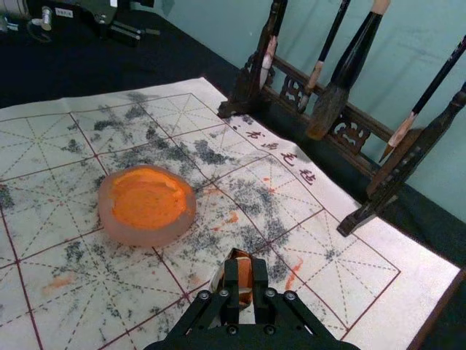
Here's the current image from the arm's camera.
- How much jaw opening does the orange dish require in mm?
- 92 mm
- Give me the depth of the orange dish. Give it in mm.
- 283 mm
